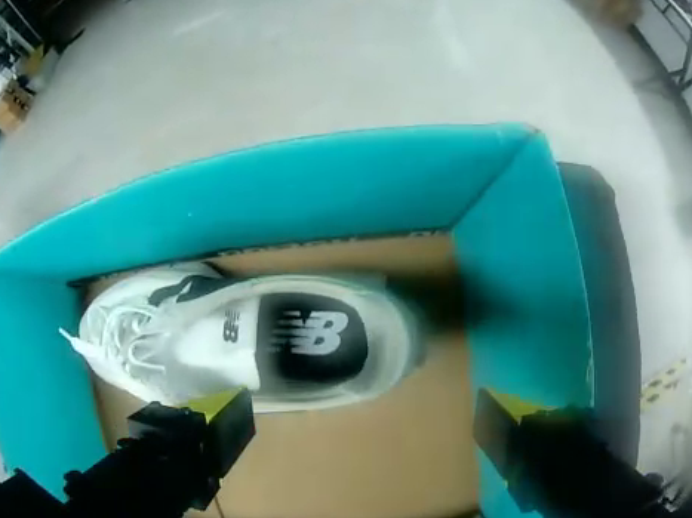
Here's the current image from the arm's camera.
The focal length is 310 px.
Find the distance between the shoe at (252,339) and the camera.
0.161 m
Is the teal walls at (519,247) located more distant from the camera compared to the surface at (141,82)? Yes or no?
No
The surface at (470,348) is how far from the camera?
0.231 m
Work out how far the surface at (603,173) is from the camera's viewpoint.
0.261 m
